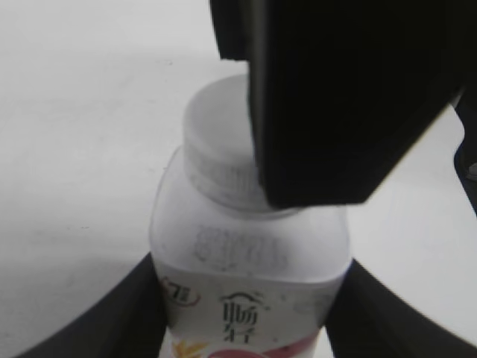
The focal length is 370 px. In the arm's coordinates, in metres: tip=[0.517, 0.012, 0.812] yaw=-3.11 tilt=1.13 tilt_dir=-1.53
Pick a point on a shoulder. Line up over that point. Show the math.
Shoulder: pixel (240, 250)
Going straight down, the gripper lands at: (246, 275)
Gap right in the image ≈ -0.002 m
Gap up in the image ≈ -0.012 m (measured in the arm's xy plane; from this camera angle, the point appears above the landing spot)
Image right, in the arm's axes = (cos(yaw), sin(yaw)) = (cos(-3.11), sin(-3.11)) = (-1.000, -0.032)
Image up, in the arm's axes = (-sin(yaw), cos(yaw)) = (0.032, -1.000)
Move = gap right · image right + gap up · image up = -0.002 · (-1.000, -0.032) + (-0.012) · (0.032, -1.000) = (0.002, 0.012) m
New position = tip + move = (0.517, 0.012) + (0.002, 0.012) = (0.519, 0.024) m
Length of the move = √(0.002² + 0.012²) = 0.012 m
Lined up before the move (within 0.02 m)? 0.012 < 0.02, so yes
